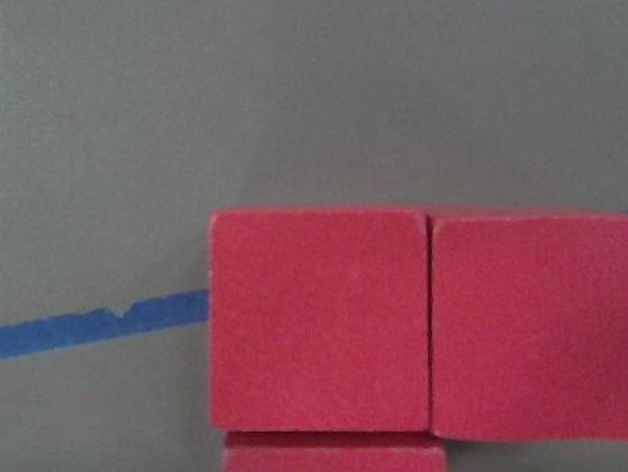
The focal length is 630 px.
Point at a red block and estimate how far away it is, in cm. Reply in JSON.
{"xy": [292, 467], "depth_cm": 14.3}
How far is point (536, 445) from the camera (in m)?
0.188
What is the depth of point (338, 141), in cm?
19.2
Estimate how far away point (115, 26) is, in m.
0.195
